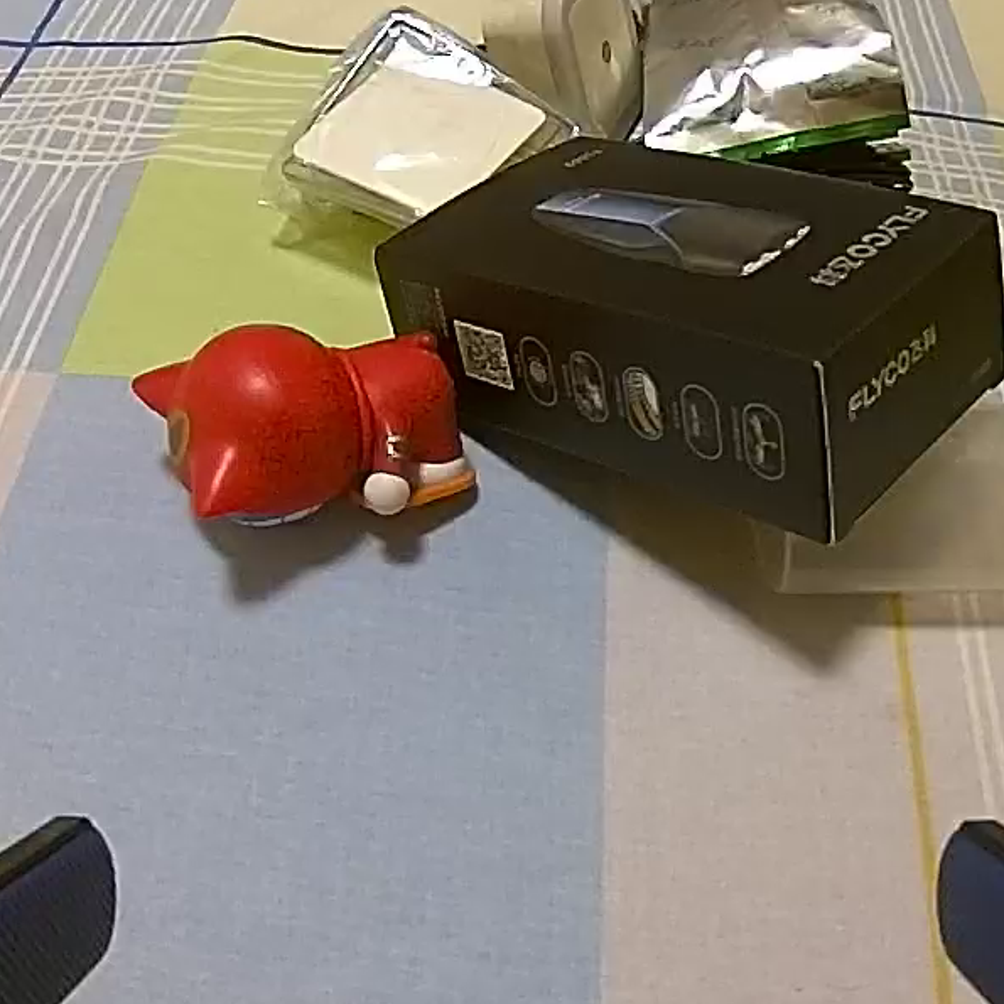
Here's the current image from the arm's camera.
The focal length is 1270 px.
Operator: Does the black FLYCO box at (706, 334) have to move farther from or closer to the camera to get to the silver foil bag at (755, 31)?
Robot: farther
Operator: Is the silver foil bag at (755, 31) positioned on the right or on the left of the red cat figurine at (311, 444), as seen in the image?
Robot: right
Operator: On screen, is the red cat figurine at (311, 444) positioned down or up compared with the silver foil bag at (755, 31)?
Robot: down
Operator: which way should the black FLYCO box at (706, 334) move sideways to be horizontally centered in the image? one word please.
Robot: left
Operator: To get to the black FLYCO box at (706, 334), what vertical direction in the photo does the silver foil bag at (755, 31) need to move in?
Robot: down
